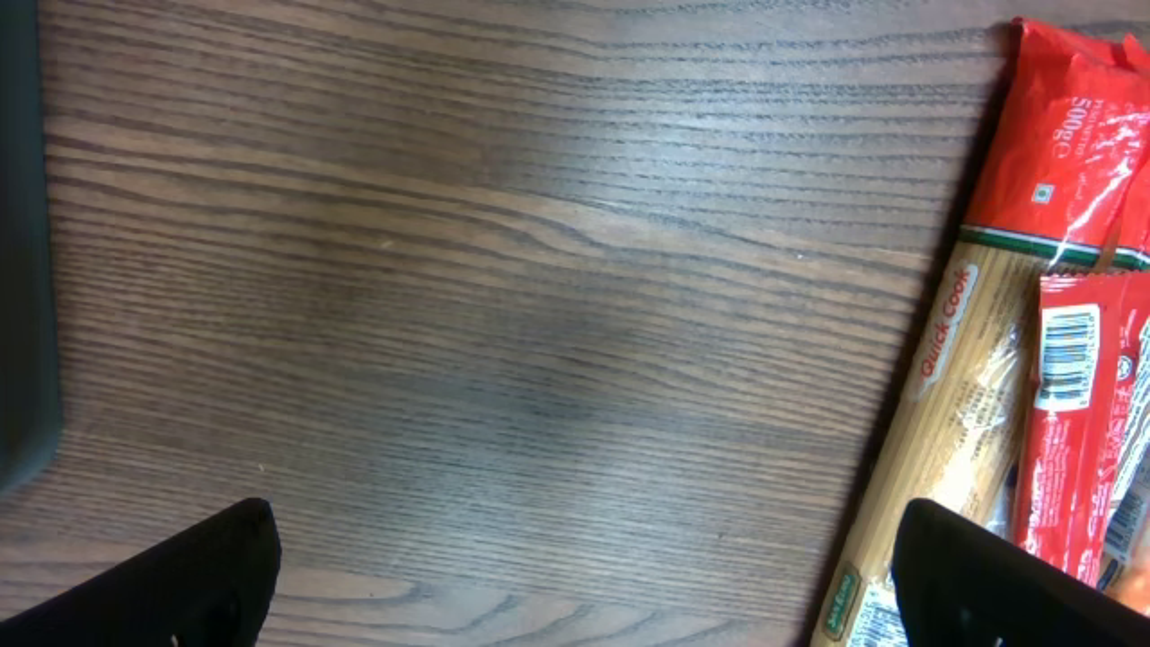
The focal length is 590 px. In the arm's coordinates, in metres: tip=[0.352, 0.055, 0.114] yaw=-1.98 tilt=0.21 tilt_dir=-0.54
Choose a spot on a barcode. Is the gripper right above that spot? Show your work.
Barcode: pixel (1068, 362)
Spot straight below the gripper: (565, 335)
Offset right in the image ~ 0.153 m
Offset up in the image ~ 0.005 m, ignoring height (the point only appears below the landing spot because of the viewpoint)
Image right, in the arm's axes = (cos(yaw), sin(yaw)) = (cos(-1.98), sin(-1.98)) = (-0.398, -0.917)
Image up, in the arm's axes = (-sin(yaw), cos(yaw)) = (0.917, -0.398)
Move = offset right * image right + offset up * image up = 0.153 * (-0.398, -0.917) + 0.005 * (0.917, -0.398) = (-0.056, -0.142) m
New position = tip + move = (0.352, 0.055) + (-0.056, -0.142) = (0.296, -0.087) m
Length of the move = sqrt((-0.056)**2 + (-0.142)**2) = 0.153 m
Lined up (within 0.02 m)? 0.153 >= 0.02, so no
